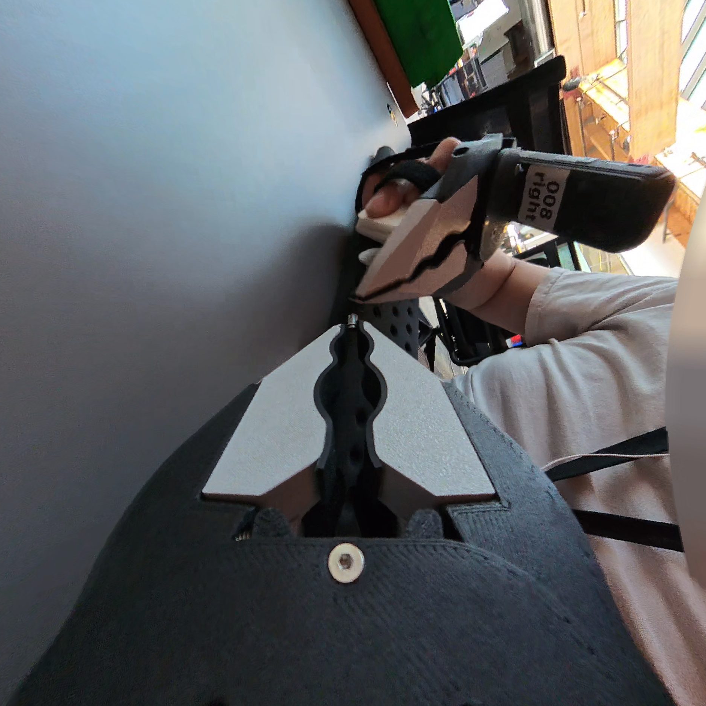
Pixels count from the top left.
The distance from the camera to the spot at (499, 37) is 486.2 centimeters.
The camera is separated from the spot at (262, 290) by 16.7 centimeters.
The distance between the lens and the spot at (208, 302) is 13.7 centimeters.
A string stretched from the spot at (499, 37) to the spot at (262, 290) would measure 733.5 centimeters.
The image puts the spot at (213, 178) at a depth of 15.9 centimeters.
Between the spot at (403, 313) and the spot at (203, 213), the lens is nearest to the spot at (203, 213).
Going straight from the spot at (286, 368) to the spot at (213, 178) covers 12.3 centimeters.
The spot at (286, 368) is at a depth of 10.3 centimeters.
